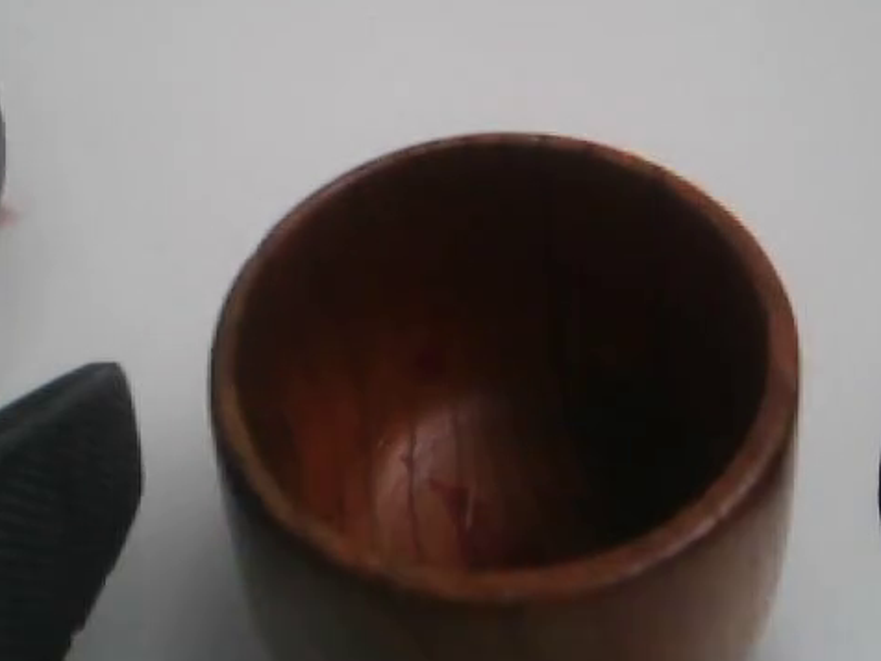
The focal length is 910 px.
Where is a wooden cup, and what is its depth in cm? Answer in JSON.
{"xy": [504, 371], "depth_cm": 15.3}
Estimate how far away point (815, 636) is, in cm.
15.9
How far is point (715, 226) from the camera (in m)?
0.12
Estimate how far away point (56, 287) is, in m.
0.22
